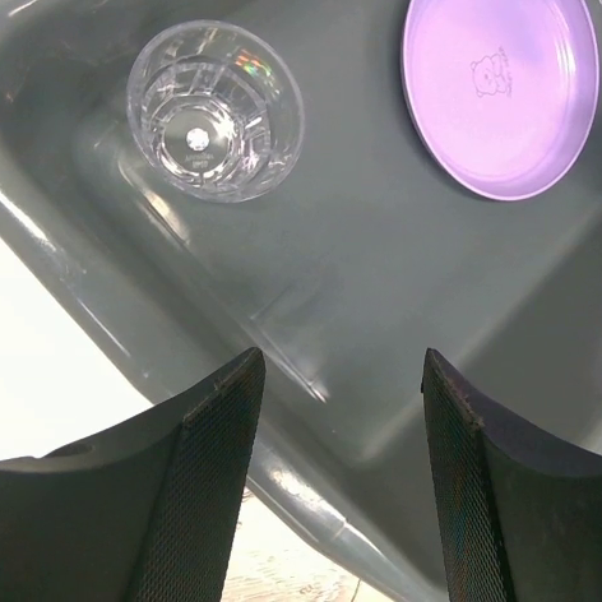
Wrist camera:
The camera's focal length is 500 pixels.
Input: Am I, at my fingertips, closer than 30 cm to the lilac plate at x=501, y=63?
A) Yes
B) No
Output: B
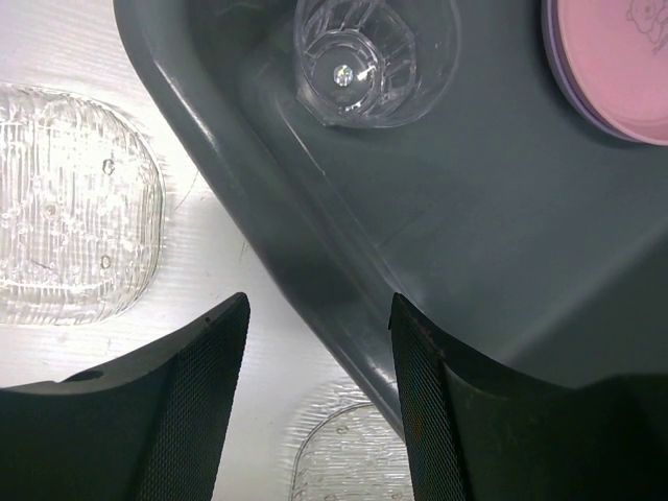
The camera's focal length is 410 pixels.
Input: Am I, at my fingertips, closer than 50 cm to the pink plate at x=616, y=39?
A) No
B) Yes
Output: B
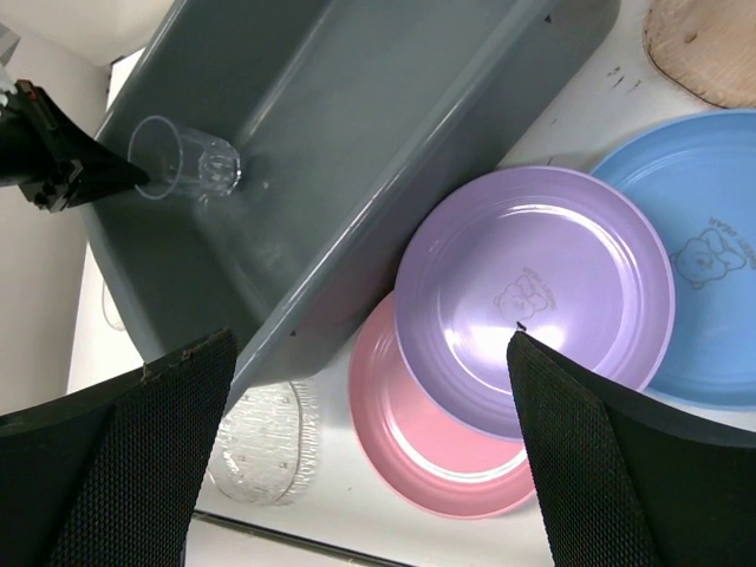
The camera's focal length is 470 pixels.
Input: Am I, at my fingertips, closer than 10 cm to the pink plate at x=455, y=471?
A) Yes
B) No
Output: B
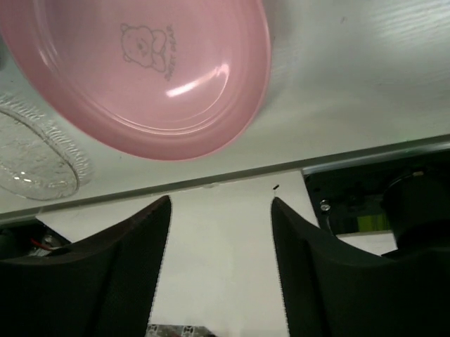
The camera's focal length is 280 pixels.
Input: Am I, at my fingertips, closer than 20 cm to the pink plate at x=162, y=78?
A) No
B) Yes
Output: B
